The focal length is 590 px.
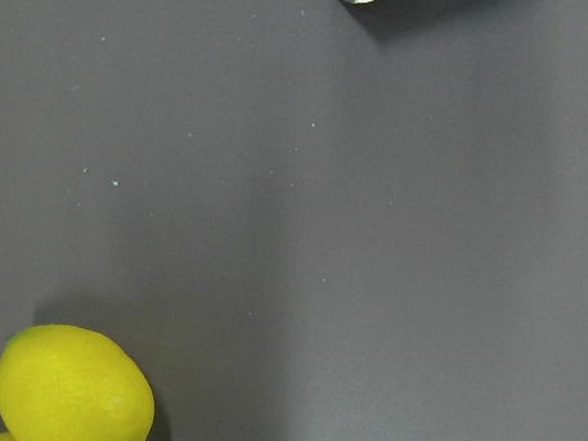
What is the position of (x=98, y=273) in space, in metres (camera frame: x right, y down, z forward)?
(-0.113, 0.031, 0.352)

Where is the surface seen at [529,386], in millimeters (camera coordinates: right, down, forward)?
(130, 91, 317)

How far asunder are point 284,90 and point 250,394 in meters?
0.173

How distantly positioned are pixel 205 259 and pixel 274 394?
8.7 cm

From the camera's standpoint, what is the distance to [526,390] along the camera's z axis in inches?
12.48

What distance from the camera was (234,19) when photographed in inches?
13.52

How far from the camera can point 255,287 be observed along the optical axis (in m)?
0.339

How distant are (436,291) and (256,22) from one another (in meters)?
0.181

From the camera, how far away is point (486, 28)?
323 mm

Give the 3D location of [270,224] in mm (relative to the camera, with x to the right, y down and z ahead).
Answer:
(-13, 2, 338)

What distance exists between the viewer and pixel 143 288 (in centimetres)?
34.8

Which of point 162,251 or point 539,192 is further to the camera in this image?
point 162,251

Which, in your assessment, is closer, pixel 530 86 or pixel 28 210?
pixel 530 86

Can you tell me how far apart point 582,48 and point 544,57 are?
2.0cm

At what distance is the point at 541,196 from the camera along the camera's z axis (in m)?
0.317

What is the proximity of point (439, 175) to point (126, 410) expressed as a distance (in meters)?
0.205

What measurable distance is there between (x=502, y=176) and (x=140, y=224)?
0.206 meters

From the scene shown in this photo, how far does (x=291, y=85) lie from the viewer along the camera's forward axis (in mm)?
338

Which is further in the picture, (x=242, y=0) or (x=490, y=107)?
(x=242, y=0)

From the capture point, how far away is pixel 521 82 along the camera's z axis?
1.049 feet

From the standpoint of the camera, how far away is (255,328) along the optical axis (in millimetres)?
339
